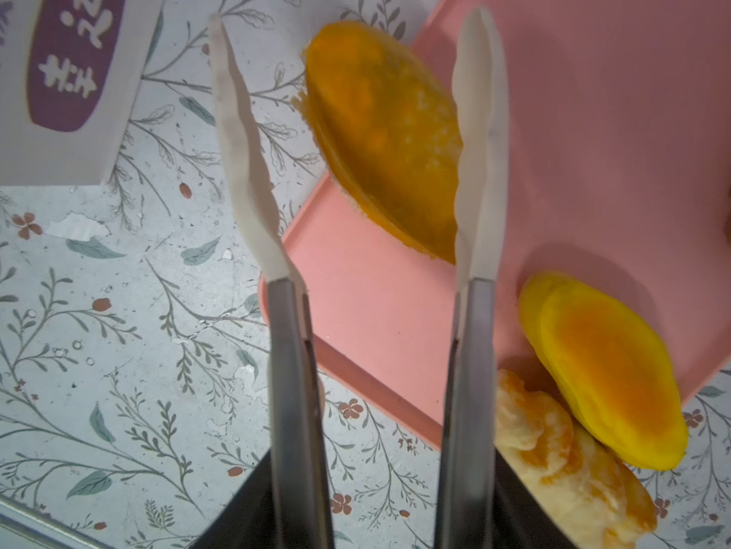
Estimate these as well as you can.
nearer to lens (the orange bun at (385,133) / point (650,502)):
orange bun at (385,133)
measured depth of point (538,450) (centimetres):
15.2
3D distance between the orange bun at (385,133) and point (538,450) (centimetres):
16.0
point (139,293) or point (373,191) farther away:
point (139,293)
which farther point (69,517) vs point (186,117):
point (69,517)
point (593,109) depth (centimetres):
16.1
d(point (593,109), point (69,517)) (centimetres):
41.9
